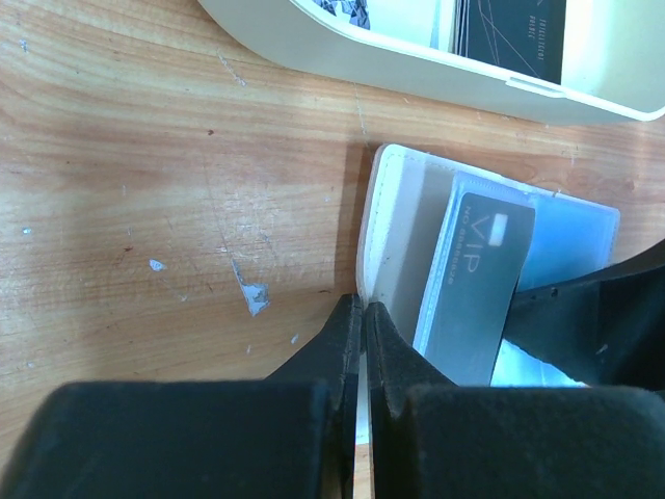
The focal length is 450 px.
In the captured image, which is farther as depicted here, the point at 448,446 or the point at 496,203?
the point at 496,203

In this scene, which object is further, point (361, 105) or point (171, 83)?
point (361, 105)

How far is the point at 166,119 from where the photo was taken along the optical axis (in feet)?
0.384

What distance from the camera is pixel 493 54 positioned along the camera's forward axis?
0.153 m

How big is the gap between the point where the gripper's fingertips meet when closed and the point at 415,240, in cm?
2.8

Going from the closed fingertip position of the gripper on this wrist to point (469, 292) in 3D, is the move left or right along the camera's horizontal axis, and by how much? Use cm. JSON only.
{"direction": "right", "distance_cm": 3.9}

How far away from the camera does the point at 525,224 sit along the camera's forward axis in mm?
170

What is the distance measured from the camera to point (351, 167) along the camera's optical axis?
0.145 metres

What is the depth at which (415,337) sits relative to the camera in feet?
0.506

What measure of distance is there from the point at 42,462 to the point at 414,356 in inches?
2.88

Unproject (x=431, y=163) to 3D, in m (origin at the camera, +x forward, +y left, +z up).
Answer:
(0.150, -0.034, 0.029)

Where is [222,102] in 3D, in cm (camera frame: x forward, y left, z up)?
(12.3, 2.9, 3.9)

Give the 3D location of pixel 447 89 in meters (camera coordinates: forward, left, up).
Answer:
(0.131, -0.034, 0.047)

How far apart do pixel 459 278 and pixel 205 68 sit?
10.5cm

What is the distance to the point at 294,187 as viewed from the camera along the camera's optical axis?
0.448ft

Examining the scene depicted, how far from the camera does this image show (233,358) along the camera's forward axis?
136mm

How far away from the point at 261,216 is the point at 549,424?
0.361 feet

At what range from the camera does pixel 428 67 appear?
0.107 meters

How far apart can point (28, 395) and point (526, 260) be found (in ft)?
0.569

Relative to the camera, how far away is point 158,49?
0.114 metres

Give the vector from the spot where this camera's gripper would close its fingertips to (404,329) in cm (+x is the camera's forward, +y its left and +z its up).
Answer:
(0.4, -1.4, -0.7)

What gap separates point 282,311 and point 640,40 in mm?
182

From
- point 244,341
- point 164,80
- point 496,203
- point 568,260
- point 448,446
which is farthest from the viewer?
point 568,260

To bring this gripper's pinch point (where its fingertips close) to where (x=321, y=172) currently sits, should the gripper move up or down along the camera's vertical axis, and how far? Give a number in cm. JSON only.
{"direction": "up", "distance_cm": 4.4}

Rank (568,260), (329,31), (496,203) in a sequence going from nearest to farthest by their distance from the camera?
(329,31) < (496,203) < (568,260)

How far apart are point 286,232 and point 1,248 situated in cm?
6.8

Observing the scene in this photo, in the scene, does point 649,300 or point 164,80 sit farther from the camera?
point 649,300
